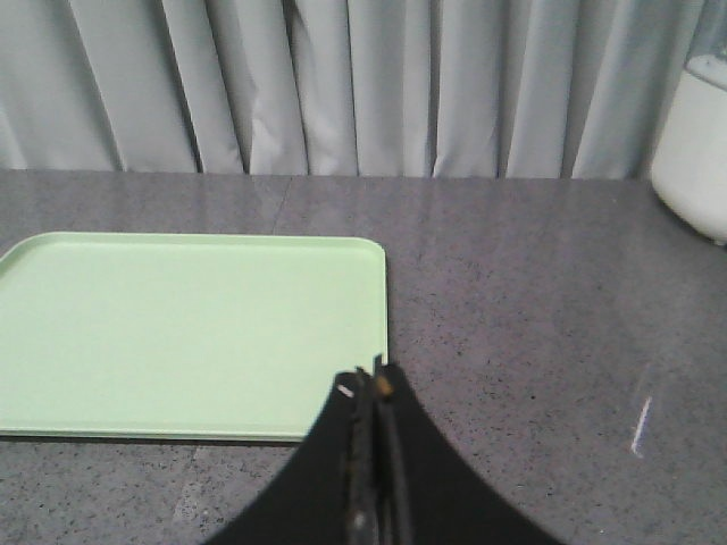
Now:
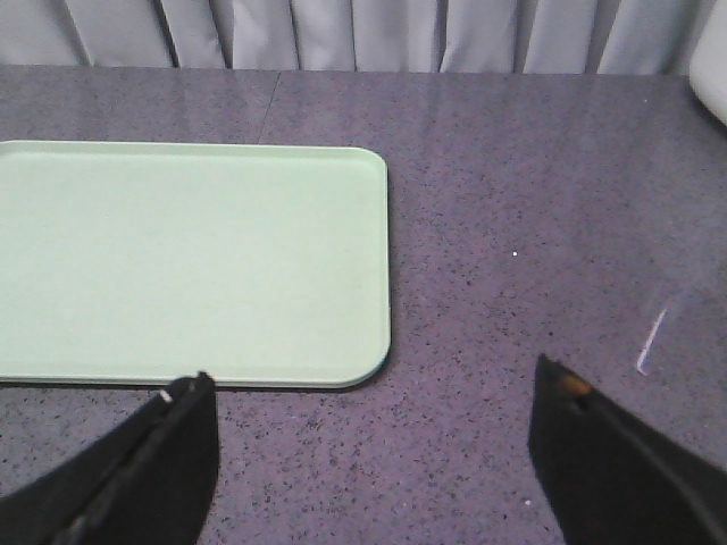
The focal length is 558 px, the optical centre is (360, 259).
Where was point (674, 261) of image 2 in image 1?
[642, 336]
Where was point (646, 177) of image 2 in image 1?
[617, 265]
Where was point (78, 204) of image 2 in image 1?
[112, 286]
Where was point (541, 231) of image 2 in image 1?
[523, 309]
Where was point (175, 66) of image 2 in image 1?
[199, 172]
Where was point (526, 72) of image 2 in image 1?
[508, 176]
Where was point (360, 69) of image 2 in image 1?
[362, 174]
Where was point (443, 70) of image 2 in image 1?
[435, 175]
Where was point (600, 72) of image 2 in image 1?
[573, 176]
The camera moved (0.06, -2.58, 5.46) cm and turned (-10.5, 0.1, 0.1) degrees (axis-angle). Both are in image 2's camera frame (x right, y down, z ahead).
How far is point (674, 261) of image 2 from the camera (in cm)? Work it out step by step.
Same point in image 1: (642, 336)
Lens distortion: small
With the camera's turn undone = (642, 336) rotated by (10.5, -0.1, -0.1) degrees = (639, 233)
Disparity in x = 639 - 674 = -35 px
Pixels from centre = 639 - 360 = 279 px
Depth = (focal length * move right - pixels from centre * move ahead) / disparity = (558 * 0.06 - 279 * 5.46) / (-35) = (33.48 - 1523.34) / (-35) = -1489.86 / (-35) = 42.6 cm
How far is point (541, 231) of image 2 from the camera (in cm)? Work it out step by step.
Same point in image 1: (523, 309)
Lens distortion: small
With the camera's turn undone = (523, 309) rotated by (10.5, -0.1, -0.1) degrees = (522, 206)
Disparity in y = 206 - 231 = -25 px
Pixels from centre = 206 - 259 = -53 px
Depth = (focal length * move down - pixels from centre * move ahead) / disparity = (558 * (-2.58) - (-53) * 5.46) / (-25) = (-1439.64 - (-289.38)) / (-25) = -1150.26 / (-25) = 46.0 cm
